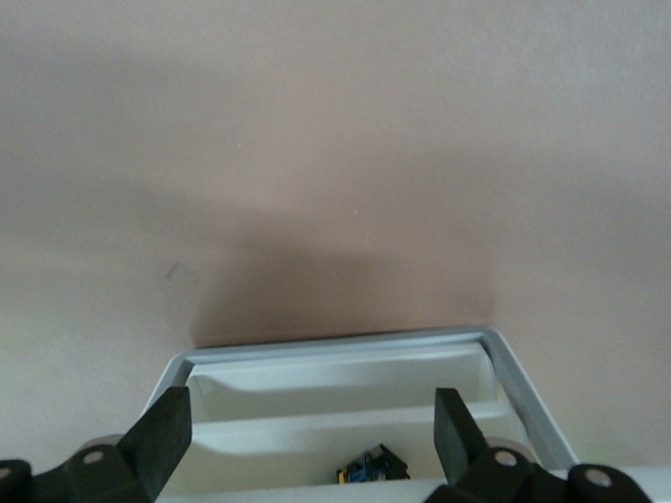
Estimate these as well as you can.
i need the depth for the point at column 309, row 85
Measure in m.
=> Approximately 0.275 meters.
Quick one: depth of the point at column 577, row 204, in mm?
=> Roughly 309 millimeters from the viewpoint.
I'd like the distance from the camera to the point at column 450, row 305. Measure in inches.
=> Approximately 13.8 inches.
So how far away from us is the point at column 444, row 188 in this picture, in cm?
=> The point at column 444, row 188 sits about 30.5 centimeters away.
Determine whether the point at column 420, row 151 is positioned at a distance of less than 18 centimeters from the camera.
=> no
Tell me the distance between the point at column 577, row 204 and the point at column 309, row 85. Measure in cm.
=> Somewhere around 21.5 centimeters.
